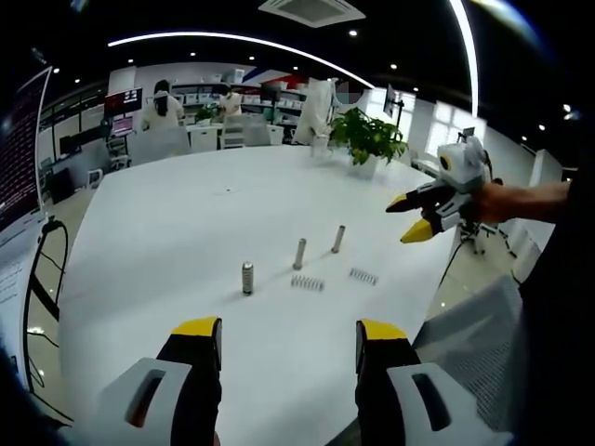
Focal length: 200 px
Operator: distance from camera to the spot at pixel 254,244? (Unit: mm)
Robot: 373 millimeters
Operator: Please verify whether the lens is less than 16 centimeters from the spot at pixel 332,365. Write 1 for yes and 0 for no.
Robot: 0
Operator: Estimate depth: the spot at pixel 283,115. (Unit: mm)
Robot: 4788 millimeters
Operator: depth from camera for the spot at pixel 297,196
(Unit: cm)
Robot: 58.6 centimeters
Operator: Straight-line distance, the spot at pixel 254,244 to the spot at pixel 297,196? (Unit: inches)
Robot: 10.5 inches
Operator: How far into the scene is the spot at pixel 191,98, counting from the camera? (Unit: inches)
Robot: 152.9 inches
